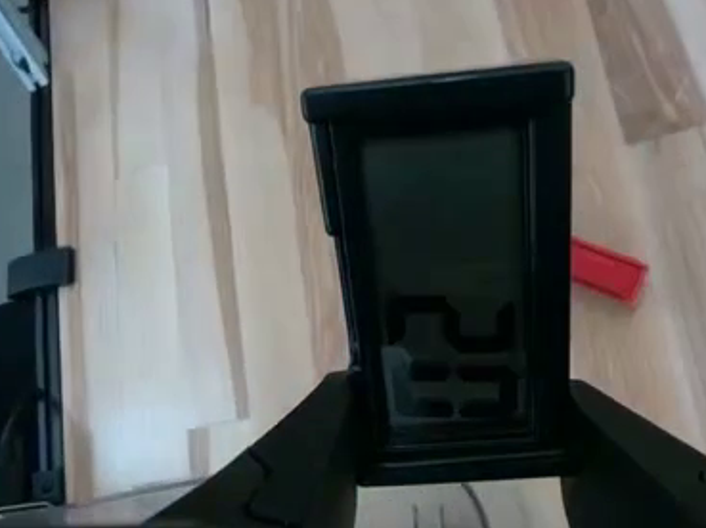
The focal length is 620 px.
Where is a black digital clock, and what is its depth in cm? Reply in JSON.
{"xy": [441, 144], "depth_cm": 8.9}
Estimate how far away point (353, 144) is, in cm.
9.0
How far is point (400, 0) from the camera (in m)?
0.351
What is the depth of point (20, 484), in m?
0.388
